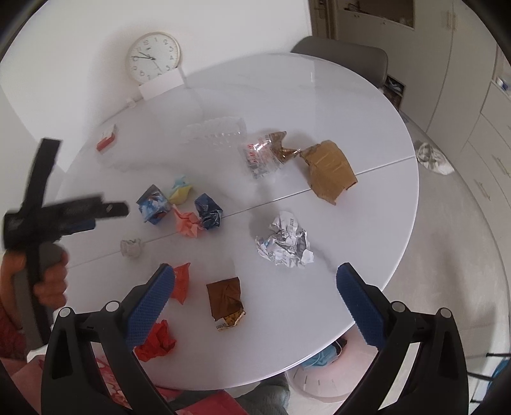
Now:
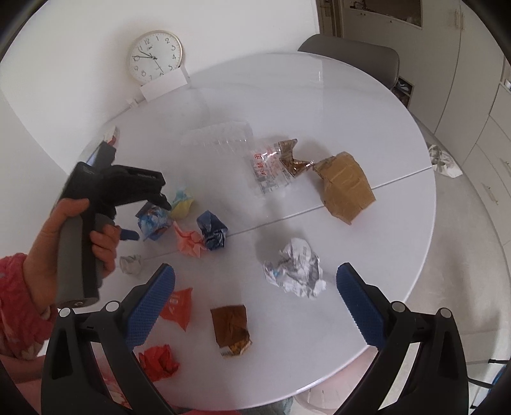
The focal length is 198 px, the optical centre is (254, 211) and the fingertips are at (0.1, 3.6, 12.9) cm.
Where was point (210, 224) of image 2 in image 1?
[207, 205]
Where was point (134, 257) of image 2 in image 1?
[135, 240]
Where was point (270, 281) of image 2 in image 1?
[262, 255]
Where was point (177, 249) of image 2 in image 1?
[175, 231]
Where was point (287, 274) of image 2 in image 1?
[276, 243]
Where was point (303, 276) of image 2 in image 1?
[291, 245]
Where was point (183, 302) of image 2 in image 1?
[181, 277]
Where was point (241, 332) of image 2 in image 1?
[236, 303]
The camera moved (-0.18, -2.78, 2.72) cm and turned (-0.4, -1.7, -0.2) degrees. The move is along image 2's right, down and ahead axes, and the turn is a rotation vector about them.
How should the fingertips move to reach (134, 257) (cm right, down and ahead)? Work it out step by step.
Match in image 1: (135, 240)
Lens distortion: too large to triangulate
Estimated depth ≈ 27.3 cm
Right of the camera ≈ -19.6 cm
Down from the camera ≈ 7.5 cm
From the fingertips = (right, down, depth) - fingertips = (-19.6, 7.5, 27.3) - (0.1, 3.6, 12.9) = (-19.7, 3.9, 14.4) cm
Between the fingers? no
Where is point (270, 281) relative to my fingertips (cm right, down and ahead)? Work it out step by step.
Match in image 1: (262, 255)
Lens distortion: too large to triangulate
Estimated depth ≈ 21.9 cm
Right of the camera ≈ 1.9 cm
Down from the camera ≈ 8.2 cm
From the fingertips = (right, down, depth) - fingertips = (1.9, 8.2, 21.9) - (0.1, 3.6, 12.9) = (1.8, 4.6, 9.0) cm
Between the fingers? no
